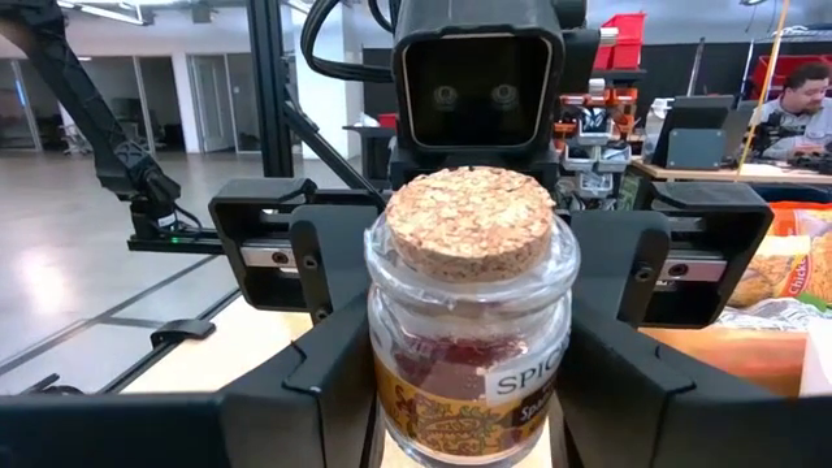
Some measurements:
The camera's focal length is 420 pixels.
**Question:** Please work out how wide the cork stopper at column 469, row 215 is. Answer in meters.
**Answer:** Probably around 0.029 m.

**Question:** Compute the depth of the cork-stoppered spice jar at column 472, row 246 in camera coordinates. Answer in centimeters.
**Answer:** It's roughly 7.0 cm from the lens.

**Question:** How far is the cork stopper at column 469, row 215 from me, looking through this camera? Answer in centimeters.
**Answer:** I'd say 7.7 cm.

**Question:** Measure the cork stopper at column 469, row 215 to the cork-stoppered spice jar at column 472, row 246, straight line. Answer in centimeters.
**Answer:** Best guess: 0.9 cm.

